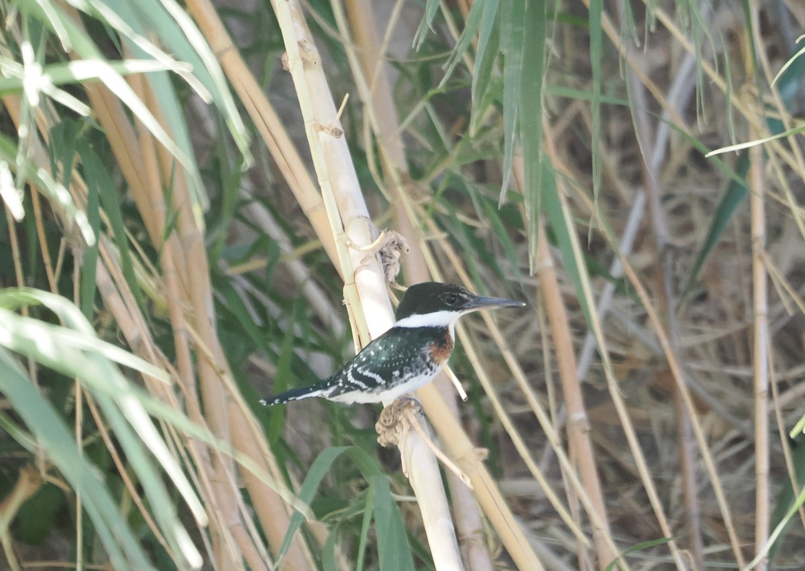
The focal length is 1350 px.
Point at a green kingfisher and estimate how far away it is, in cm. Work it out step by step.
Location: (402, 347)
Edges: (260, 402), (520, 301)
Apparent size = sqrt((520 - 260)^2 + (402 - 301)^2) = 279 px
True size ≈ 19.0 cm
Depth = focal length * true size / apparent size = 1350 * 19.0 / 279 = 91.9 cm
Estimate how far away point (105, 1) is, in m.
0.618
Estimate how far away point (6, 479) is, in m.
1.099
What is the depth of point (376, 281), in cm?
78.4
